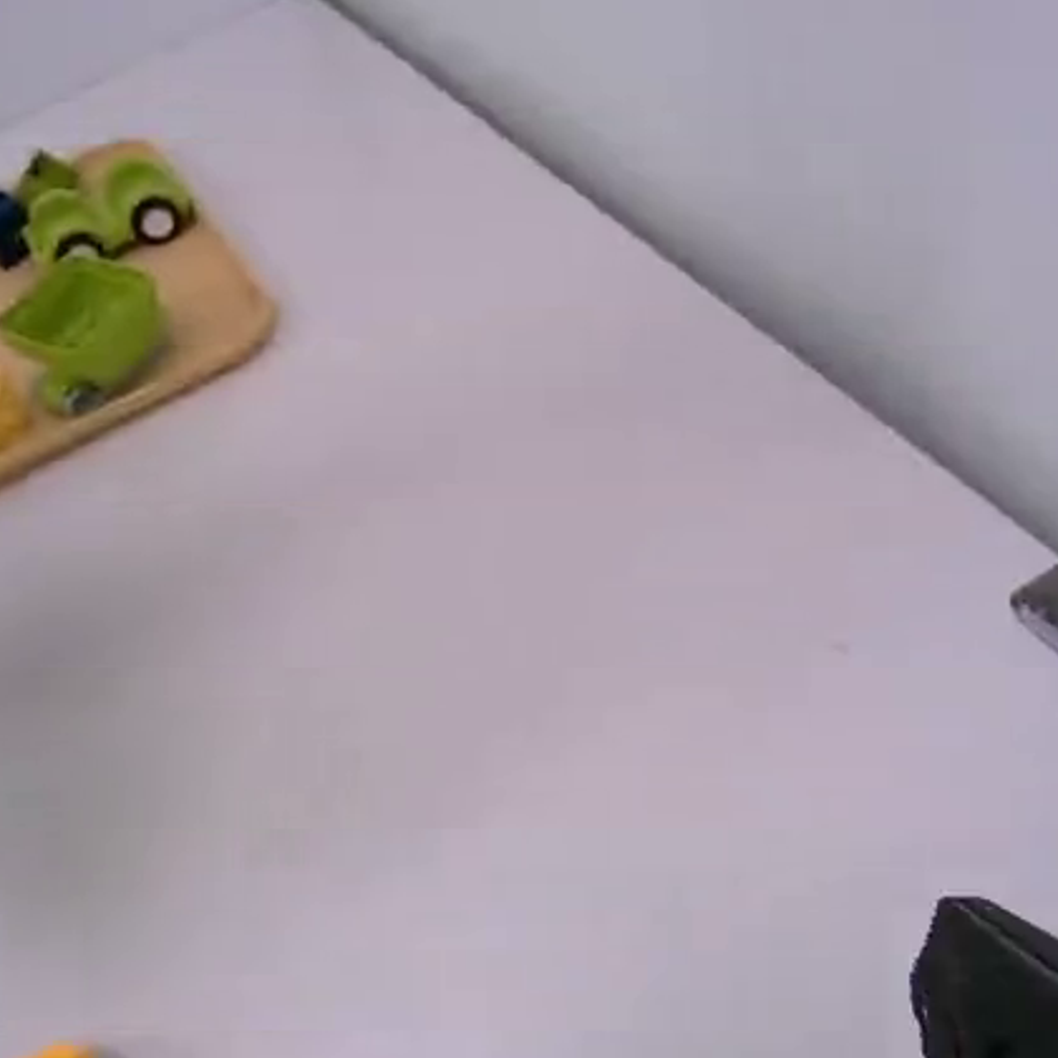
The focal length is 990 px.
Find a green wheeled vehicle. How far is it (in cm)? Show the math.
Location: (89, 321)
Edges: (50, 268), (126, 387)
Size in the image = √((126 - 50)² + (387 - 268)²) = 141 px
Real size ≈ 7.6 cm
Depth = focal length · real size / size in the image = 990 · 7.6 / 141 = 53.4 cm
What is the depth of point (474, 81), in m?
0.65
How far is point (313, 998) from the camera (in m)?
0.32
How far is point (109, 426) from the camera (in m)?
0.50
